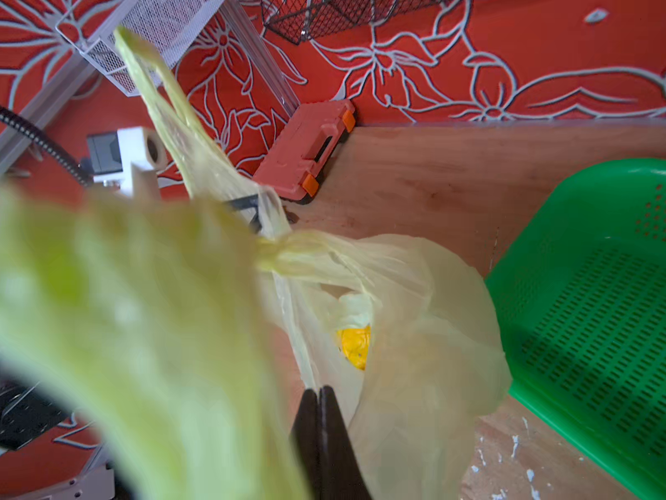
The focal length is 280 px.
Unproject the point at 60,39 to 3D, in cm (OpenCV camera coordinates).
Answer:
(-45.3, -32.5, 43.3)

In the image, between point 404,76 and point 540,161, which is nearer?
point 540,161

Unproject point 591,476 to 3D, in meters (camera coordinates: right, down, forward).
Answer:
(0.250, 0.205, 0.290)

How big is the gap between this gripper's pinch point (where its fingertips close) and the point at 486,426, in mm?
338

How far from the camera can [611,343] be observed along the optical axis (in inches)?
12.68

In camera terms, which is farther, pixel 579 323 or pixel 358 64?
pixel 358 64

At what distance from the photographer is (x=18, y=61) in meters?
0.405

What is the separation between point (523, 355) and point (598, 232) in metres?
0.173

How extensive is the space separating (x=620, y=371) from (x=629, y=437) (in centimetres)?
5.6

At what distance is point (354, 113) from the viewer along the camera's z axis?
2.367 feet

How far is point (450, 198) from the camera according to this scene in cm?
49.7

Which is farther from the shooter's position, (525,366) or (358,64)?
(358,64)

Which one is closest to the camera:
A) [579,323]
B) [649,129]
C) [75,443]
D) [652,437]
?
[652,437]

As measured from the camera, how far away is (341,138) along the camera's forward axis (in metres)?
0.694

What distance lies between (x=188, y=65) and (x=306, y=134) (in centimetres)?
29.2

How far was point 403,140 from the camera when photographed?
0.614 m

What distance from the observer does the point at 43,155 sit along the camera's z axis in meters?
0.452

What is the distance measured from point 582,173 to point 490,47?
25.4 centimetres

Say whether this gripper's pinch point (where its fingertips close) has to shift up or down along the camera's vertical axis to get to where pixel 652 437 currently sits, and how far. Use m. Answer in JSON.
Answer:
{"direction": "down", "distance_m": 0.114}

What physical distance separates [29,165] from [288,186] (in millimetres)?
452

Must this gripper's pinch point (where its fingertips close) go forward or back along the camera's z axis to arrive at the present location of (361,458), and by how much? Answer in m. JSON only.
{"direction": "forward", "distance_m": 0.030}

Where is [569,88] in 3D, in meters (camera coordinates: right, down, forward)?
(0.364, -0.233, 0.446)

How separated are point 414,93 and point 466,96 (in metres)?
0.102

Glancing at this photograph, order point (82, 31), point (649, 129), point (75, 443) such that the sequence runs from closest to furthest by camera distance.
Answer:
point (649, 129) → point (82, 31) → point (75, 443)

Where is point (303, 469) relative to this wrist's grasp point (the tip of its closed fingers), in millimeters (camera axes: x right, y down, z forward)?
(-3, -3, -32)

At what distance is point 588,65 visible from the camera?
41.1cm

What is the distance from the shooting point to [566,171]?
429 mm
